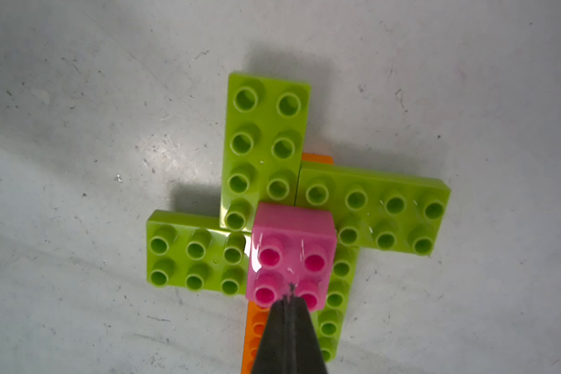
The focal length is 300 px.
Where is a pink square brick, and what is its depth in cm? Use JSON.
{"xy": [292, 252], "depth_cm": 11.3}
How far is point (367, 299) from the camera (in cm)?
16.7
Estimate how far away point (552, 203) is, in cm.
15.0
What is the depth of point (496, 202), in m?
0.150
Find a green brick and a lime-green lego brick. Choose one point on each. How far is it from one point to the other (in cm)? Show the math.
Green brick: pixel (196, 258), depth ≈ 13.0 cm
Lime-green lego brick: pixel (268, 104), depth ≈ 11.4 cm
Difference in the image plane ≈ 6.8 cm
Depth difference = 13.0 − 11.4 = 1.6 cm
Total distance = √(difference in the image plane² + depth difference²) = √(6.8² + 1.6²) = 7.0 cm
